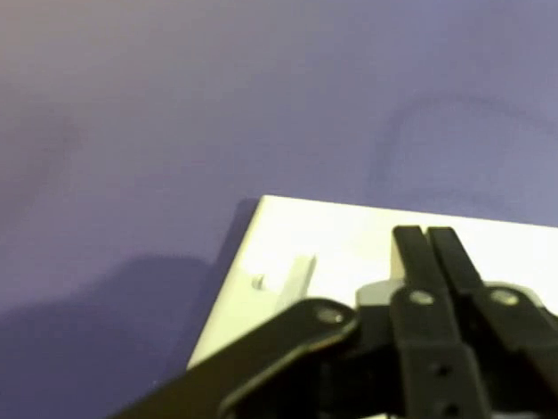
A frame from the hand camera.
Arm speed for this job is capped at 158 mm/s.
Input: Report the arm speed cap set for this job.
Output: 158 mm/s
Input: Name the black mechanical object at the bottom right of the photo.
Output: a robot gripper
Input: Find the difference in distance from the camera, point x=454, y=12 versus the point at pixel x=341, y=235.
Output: 9.3 centimeters
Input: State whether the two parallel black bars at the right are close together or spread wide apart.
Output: close together
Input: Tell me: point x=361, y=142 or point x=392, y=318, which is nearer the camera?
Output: Point x=392, y=318
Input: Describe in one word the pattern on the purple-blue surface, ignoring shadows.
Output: plain
